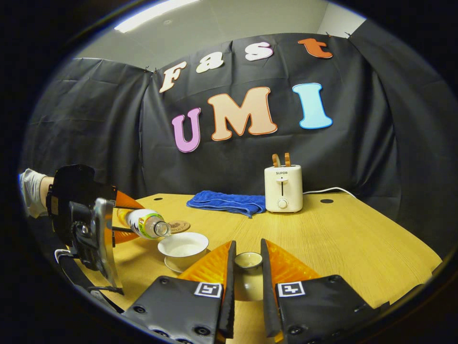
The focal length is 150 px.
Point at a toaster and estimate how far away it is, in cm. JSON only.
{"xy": [283, 189], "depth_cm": 48.6}
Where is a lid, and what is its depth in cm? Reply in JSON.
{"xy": [248, 260], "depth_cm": 11.3}
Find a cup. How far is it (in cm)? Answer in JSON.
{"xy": [183, 247], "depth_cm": 21.9}
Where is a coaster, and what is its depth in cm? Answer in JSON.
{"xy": [179, 226], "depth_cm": 41.4}
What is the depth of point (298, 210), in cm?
48.8
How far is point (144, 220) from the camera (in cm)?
18.2
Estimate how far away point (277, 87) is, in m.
0.754
